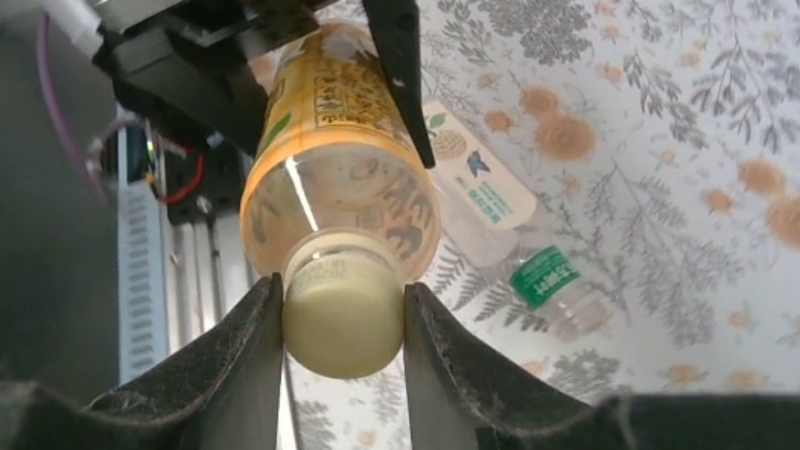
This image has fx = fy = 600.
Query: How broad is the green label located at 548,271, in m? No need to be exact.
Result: 0.03 m
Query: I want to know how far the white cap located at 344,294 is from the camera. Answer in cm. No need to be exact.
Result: 14 cm
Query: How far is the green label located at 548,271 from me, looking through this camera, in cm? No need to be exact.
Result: 39 cm
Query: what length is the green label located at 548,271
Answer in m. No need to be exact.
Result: 0.04 m
